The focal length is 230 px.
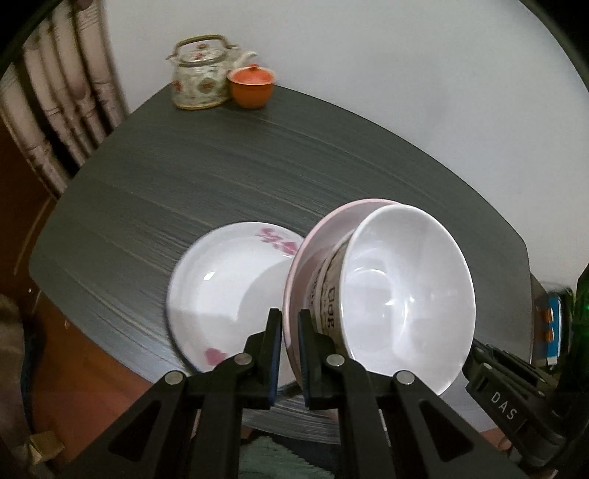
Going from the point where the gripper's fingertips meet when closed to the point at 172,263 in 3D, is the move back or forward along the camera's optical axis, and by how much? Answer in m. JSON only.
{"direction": "forward", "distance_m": 0.112}

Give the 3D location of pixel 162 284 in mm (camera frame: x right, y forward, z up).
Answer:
(-151, 232, -35)

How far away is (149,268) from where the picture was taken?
236mm

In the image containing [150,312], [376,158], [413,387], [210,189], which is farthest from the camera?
[376,158]

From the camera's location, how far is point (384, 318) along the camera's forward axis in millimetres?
164

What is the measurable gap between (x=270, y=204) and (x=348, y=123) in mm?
258

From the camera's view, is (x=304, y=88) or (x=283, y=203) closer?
(x=283, y=203)

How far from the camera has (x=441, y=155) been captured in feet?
1.320

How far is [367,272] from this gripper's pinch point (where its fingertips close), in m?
0.068

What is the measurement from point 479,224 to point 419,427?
522 millimetres

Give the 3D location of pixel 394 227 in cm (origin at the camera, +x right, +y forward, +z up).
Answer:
(6.9, 14.3, 1.8)

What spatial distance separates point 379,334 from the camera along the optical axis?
161 millimetres

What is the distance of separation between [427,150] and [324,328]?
501 millimetres

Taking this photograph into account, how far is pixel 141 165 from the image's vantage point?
0.915ft

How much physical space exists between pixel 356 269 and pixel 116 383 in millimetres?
1117

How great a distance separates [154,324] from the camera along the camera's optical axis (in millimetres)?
214

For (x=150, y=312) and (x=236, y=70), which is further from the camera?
(x=236, y=70)

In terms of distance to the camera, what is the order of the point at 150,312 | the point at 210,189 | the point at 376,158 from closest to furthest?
1. the point at 150,312
2. the point at 210,189
3. the point at 376,158

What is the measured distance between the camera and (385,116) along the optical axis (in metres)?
0.390

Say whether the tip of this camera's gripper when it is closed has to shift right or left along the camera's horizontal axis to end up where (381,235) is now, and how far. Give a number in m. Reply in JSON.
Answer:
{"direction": "right", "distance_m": 0.061}

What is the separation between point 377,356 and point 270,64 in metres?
0.532

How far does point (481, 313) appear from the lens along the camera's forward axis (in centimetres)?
29.5

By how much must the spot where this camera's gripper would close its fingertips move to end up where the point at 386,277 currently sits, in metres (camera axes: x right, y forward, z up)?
(0.073, 0.035, 0.017)

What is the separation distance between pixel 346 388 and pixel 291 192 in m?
0.269

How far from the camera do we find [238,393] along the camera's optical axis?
63 mm

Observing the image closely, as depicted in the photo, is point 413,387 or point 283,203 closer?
point 413,387

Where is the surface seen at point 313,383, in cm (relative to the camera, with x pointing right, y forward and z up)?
(0.7, 7.0, -4.5)
